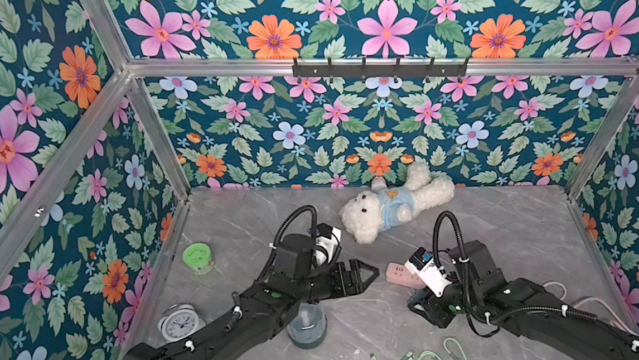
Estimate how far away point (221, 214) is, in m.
1.18
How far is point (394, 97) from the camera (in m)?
1.04
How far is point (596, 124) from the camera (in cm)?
109.3
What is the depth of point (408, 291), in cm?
101.3
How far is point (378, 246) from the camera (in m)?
1.09
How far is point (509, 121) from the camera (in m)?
1.09
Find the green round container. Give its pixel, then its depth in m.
(197, 256), 1.020 m
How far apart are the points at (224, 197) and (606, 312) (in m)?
1.07
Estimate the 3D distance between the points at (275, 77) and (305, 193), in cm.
35.6
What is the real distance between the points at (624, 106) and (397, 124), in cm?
56.3
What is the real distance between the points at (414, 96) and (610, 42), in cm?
45.0
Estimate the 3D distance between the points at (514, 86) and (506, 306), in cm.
63.0
